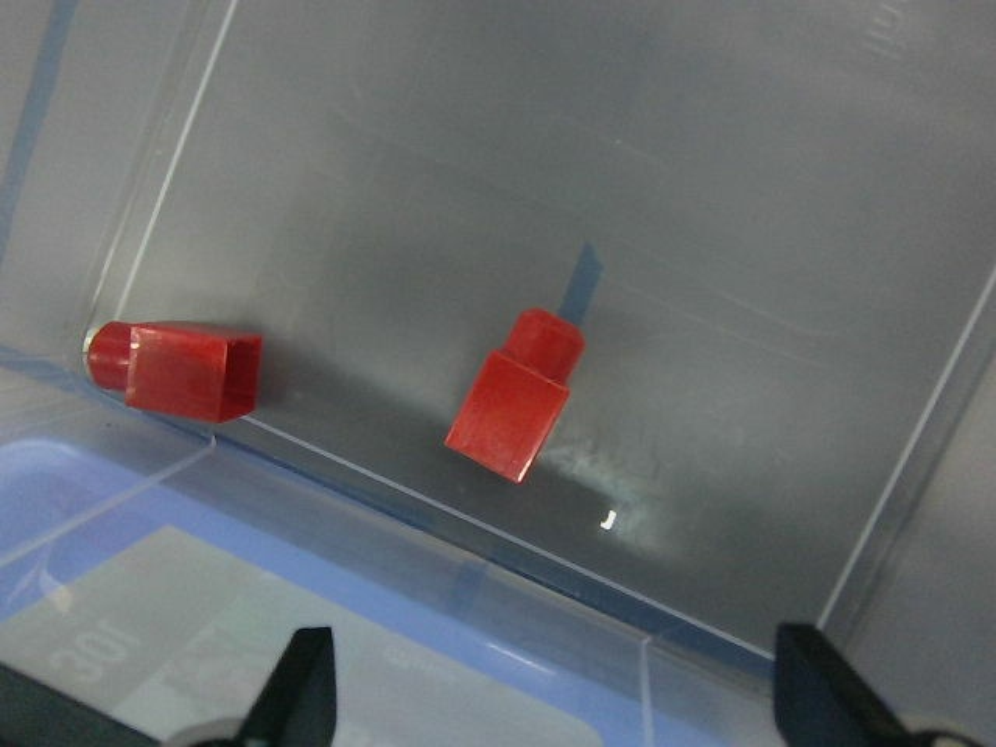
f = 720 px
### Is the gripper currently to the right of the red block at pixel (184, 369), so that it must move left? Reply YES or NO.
YES

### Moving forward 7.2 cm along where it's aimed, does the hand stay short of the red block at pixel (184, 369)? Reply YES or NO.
YES

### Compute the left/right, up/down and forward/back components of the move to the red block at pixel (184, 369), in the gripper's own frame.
12.7 cm left, 4.9 cm up, 10.5 cm forward

